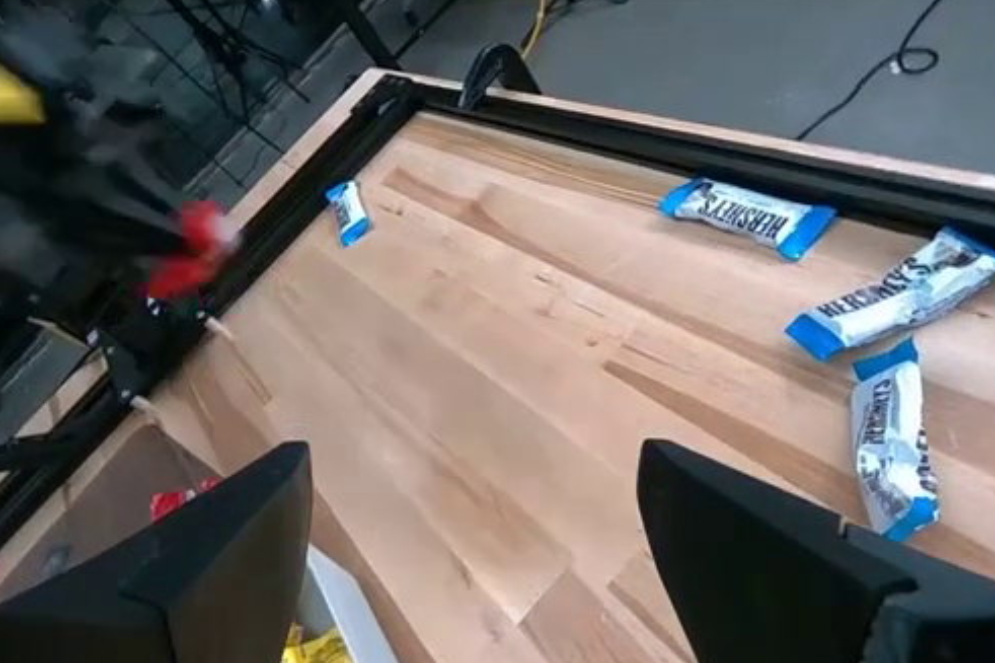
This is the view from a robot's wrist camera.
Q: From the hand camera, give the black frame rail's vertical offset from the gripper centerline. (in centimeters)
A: up 1.3
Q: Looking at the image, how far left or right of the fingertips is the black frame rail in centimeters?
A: right 22.6
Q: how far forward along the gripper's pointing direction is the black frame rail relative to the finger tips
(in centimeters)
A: 22.5
